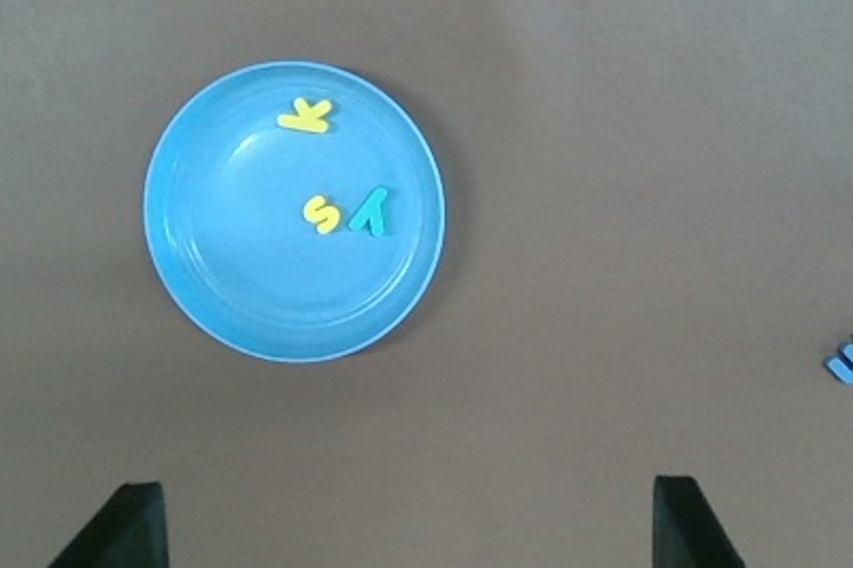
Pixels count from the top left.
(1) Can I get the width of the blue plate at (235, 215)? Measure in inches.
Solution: 7.7 in
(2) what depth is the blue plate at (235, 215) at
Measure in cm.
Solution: 55.9 cm
